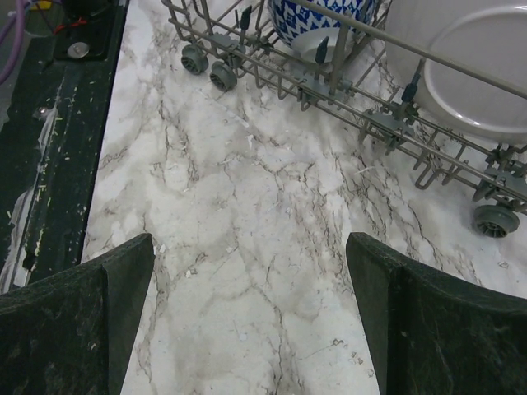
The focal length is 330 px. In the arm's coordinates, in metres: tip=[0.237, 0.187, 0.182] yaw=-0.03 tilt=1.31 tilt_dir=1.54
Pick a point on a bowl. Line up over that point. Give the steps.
Bowl: pixel (302, 28)
Spot straight below the gripper: (260, 293)
Gap right in the picture: about 0.047 m
Gap up in the picture: about 0.238 m
Picture right, in the arm's axes = (cos(yaw), sin(yaw)) = (cos(-0.03), sin(-0.03)) = (1.000, -0.030)
Picture up, in the arm's axes = (-sin(yaw), cos(yaw)) = (0.030, 1.000)
Move = gap right * picture right + gap up * picture up = 0.047 * (1.000, -0.030) + 0.238 * (0.030, 1.000) = (0.054, 0.237) m
Target = tip + move = (0.237, 0.187) + (0.054, 0.237) = (0.291, 0.424) m
Length of the move = sqrt(0.054^2 + 0.237^2) = 0.243 m
Lined up before the move (within 0.02 m)? 0.243 >= 0.02, so no
